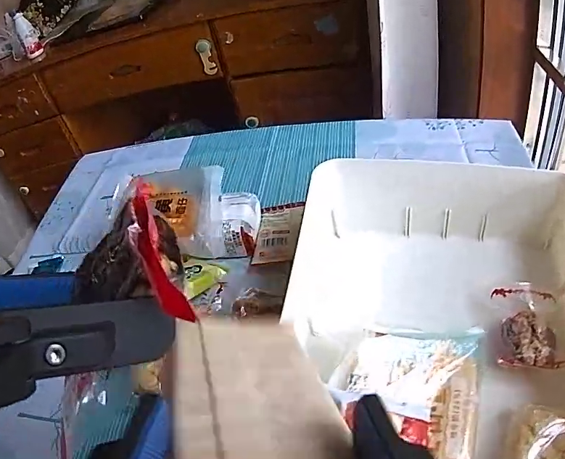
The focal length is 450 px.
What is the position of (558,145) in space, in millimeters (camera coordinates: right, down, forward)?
(411, -138, 564)

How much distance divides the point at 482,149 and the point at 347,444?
48.7 cm

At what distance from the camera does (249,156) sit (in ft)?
1.860

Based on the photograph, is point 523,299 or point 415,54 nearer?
point 523,299

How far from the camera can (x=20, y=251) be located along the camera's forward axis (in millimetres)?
1434

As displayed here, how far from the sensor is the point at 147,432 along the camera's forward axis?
9.0 cm

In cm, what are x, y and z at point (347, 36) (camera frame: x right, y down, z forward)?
(14.5, -42.6, 90.3)

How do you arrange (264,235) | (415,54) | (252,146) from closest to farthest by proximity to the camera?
(264,235) < (252,146) < (415,54)

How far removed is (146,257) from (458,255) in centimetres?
34.1

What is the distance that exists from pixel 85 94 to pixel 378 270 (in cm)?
97.4

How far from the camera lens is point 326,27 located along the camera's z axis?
0.893 m

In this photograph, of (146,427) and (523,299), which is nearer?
(146,427)

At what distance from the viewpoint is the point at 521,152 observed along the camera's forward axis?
49.2 centimetres

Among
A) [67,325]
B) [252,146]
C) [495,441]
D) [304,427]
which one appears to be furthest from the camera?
[252,146]

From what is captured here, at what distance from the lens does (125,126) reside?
1.414m

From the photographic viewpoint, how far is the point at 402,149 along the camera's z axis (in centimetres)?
52.8

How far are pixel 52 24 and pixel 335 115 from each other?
972mm

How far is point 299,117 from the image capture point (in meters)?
1.065

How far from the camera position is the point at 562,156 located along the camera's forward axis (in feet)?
1.872

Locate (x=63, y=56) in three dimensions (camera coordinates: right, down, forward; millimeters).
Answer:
(-542, -457, 970)

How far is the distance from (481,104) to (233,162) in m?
0.442

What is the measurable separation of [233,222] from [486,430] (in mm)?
292

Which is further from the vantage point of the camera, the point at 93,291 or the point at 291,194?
the point at 291,194
